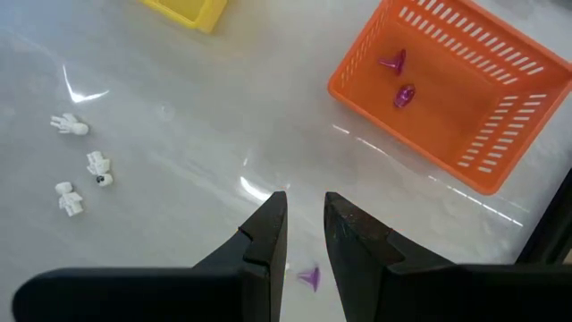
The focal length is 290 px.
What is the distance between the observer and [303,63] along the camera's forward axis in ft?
0.911

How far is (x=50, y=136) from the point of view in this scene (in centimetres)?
29.5

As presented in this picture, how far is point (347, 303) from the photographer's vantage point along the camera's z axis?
0.274ft

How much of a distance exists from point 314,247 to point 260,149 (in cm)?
11.0

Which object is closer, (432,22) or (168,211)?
(432,22)

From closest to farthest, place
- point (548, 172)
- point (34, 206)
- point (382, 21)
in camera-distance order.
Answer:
point (382, 21) < point (548, 172) < point (34, 206)

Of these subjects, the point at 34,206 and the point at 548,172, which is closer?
the point at 548,172

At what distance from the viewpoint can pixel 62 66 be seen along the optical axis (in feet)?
0.954

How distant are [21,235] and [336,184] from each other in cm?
33.2

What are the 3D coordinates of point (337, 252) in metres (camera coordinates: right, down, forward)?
(0.017, 0.029, 0.090)

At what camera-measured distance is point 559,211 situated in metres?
0.264

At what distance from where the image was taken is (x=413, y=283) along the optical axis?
0.051 m

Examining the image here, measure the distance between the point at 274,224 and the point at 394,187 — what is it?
23.0cm

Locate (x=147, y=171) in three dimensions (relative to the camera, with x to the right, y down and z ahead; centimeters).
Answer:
(-13.6, 1.1, 29.1)

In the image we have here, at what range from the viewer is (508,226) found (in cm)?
27.6

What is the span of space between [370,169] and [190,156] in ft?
0.578

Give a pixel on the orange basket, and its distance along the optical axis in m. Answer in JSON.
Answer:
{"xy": [447, 107], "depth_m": 0.271}

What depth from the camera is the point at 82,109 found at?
292 mm
